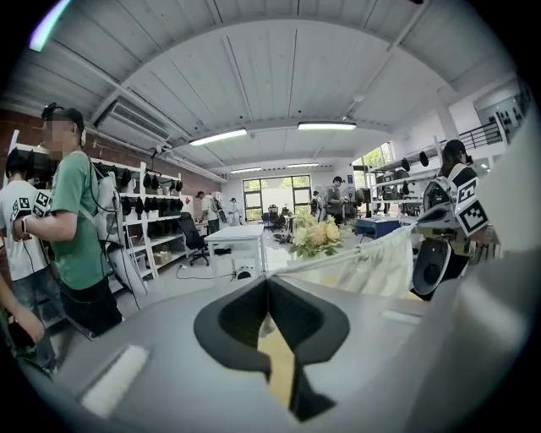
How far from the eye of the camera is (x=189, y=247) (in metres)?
2.384

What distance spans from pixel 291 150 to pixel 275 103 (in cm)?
229.9

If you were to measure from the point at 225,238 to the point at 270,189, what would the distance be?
3.936 metres

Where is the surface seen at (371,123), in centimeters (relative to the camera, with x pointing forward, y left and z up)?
(218.3, -252.4, 220.7)

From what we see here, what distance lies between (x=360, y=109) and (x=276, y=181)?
3591 millimetres

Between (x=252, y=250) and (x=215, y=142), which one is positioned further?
(x=215, y=142)

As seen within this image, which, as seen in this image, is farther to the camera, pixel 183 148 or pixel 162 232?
pixel 183 148

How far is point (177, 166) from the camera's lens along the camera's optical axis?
10.485ft

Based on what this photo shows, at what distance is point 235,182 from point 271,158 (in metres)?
1.732

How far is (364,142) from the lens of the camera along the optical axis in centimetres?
312.7

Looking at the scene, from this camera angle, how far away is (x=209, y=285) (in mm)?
1710

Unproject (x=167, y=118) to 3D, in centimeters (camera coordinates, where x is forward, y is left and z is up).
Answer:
(160.6, 177.7, 172.0)

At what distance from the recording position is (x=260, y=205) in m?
5.033

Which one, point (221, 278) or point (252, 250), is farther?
point (221, 278)

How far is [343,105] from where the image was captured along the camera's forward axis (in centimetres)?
179.2

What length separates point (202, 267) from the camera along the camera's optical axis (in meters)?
2.277

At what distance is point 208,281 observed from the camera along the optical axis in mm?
1823

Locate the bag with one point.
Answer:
(379,263)
